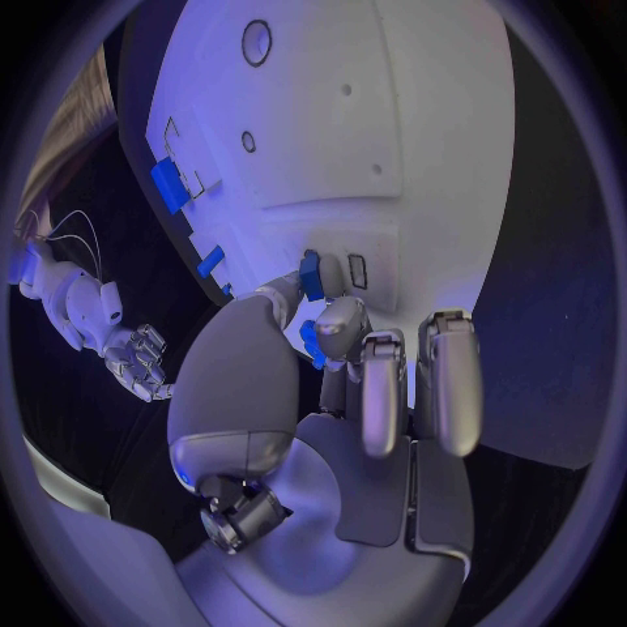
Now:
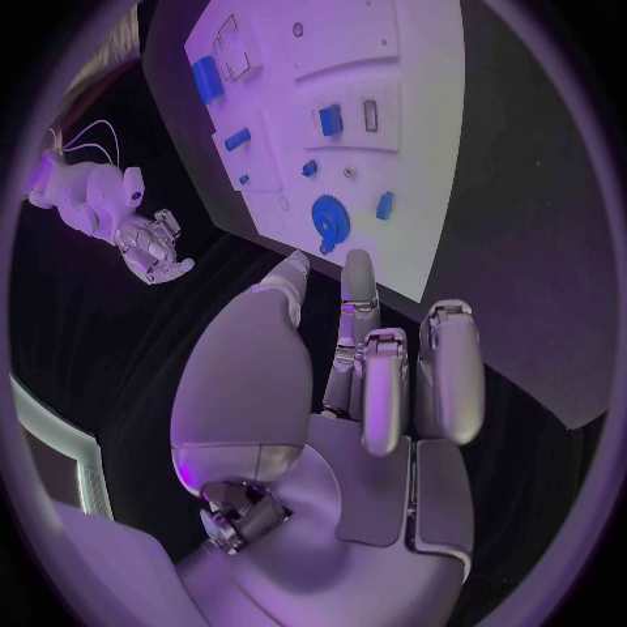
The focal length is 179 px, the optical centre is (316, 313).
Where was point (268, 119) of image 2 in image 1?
[240, 240]
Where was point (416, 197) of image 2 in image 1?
[413, 347]
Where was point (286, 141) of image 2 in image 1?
[263, 267]
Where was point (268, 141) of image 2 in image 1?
[244, 262]
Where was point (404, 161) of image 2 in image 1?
[401, 318]
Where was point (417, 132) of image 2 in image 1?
[419, 293]
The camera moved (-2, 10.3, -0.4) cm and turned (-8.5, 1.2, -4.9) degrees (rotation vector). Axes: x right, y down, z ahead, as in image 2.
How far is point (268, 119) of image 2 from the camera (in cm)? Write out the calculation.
Match in image 1: (240, 240)
Lens distortion: too large to triangulate
Estimated depth ≈ 17.5 cm
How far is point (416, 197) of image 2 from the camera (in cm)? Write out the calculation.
Match in image 1: (413, 347)
Lens distortion: too large to triangulate
Estimated depth ≈ 14.9 cm
